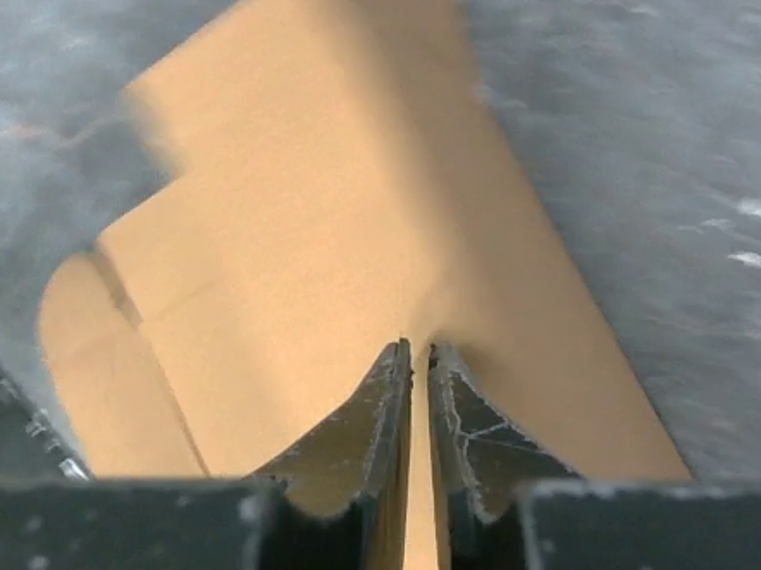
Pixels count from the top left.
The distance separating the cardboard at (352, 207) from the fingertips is 4.2 cm.
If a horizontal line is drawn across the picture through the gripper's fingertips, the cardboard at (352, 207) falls above it.
